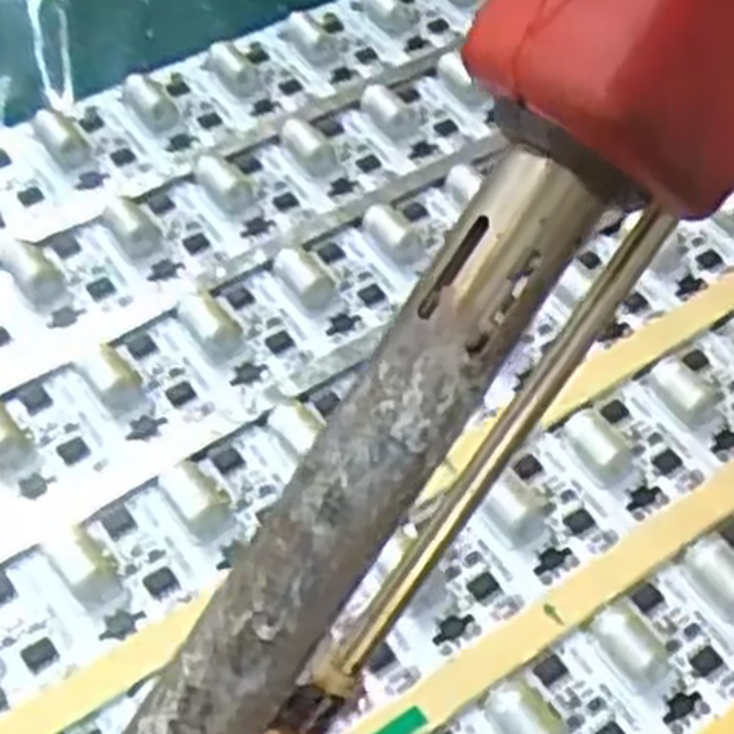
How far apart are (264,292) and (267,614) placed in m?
0.135

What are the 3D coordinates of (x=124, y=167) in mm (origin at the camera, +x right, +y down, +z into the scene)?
(-56, -47, 285)

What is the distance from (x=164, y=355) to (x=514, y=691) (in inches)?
4.11

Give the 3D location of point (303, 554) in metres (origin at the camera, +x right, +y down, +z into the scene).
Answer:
(-0.006, 0.020, 0.126)

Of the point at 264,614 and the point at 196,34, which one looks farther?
the point at 196,34

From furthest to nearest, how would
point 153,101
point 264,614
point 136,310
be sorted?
point 153,101 > point 136,310 > point 264,614

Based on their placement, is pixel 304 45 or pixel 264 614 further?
pixel 304 45

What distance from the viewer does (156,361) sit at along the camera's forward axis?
24.5 centimetres

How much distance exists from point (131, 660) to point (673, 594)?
0.095 metres

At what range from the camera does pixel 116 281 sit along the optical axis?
10.23 inches

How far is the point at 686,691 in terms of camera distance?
0.191m

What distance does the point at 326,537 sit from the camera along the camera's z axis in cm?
12.6

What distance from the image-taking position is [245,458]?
228 millimetres

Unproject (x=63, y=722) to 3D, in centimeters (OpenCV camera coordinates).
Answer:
(-4.9, 5.9, 19.9)

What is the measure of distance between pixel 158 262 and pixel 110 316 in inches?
0.69

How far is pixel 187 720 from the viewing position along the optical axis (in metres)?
0.129

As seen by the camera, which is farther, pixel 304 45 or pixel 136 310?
pixel 304 45

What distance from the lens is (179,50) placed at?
0.313 meters

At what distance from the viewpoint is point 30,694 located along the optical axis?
20.2cm

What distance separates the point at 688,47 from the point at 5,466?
0.165 m

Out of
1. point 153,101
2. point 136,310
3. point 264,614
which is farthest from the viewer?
point 153,101

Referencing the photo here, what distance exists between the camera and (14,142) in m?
0.294

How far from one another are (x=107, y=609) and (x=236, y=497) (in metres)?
0.030
